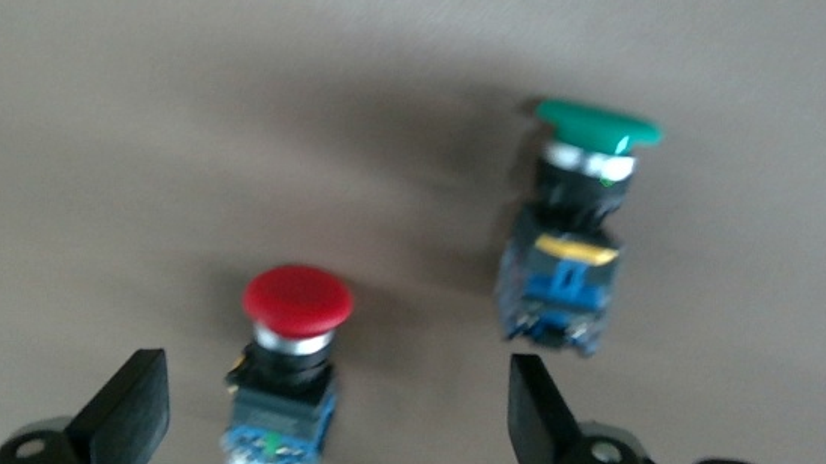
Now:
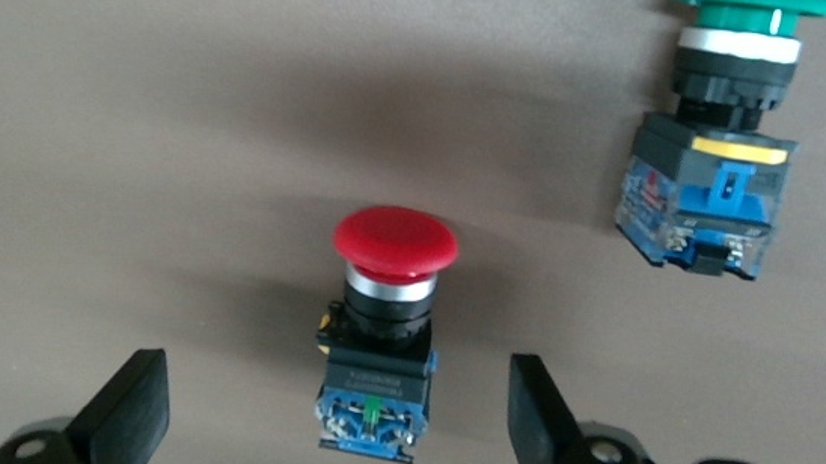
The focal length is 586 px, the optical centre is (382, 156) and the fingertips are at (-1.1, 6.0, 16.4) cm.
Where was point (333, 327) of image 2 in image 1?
[243, 369]
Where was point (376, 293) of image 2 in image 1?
[277, 345]
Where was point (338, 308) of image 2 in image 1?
[249, 351]
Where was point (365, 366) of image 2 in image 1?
[266, 406]
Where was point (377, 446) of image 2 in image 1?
out of view
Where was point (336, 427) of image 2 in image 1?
[240, 457]
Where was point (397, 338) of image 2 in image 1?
[292, 385]
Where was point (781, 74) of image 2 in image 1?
[614, 189]
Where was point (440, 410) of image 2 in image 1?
[334, 443]
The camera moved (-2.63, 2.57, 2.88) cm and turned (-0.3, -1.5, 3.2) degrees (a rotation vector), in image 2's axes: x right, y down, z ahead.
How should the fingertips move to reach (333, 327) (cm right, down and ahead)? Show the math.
In image 1: (243, 369)
Lens distortion: small
Corrected for the turn = (243, 369) rotated by (0.3, 1.5, -3.2) degrees = (271, 371)
Parallax in x = 271 - 333 = -62 px
Pixels from centre = 271 - 382 = -111 px
Depth = (focal length · move right - pixels from centre · move ahead) / parallax = (586 · (-2.63) - (-111) · 2.88) / (-62) = (-1541.18 - (-319.68)) / (-62) = -1221.5 / (-62) = 19.7 cm
Right of the camera = (x - centre x) · depth / focal length = (333 - 382) · 19.7 / 586 = -1.6 cm
Down from the camera = (y - centre y) · depth / focal length = (327 - 156) · 19.7 / 586 = 5.7 cm
Offset = (right, down, depth) - fingertips = (-1.6, 5.7, 19.7) - (-1.1, 6.0, 16.4) = (-0.5, -0.3, 3.3) cm
Between the fingers? no
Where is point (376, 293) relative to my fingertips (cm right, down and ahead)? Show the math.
In image 1: (277, 345)
Lens distortion: small
Corrected for the turn = (277, 345) rotated by (0.3, 1.5, -3.2) degrees = (303, 346)
Parallax in x = 303 - 376 = -73 px
Pixels from centre = 303 - 382 = -79 px
Depth = (focal length · move right - pixels from centre · move ahead) / parallax = (586 · (-2.63) - (-79) · 2.88) / (-73) = (-1541.18 - (-227.52)) / (-73) = -1313.66 / (-73) = 18.0 cm
Right of the camera = (x - centre x) · depth / focal length = (376 - 382) · 18.0 / 586 = -0.2 cm
Down from the camera = (y - centre y) · depth / focal length = (293 - 156) · 18.0 / 586 = 4.2 cm
Offset = (right, down, depth) - fingertips = (-0.2, 4.2, 18.0) - (-1.1, 6.0, 16.4) = (0.9, -1.8, 1.6) cm
Between the fingers? no
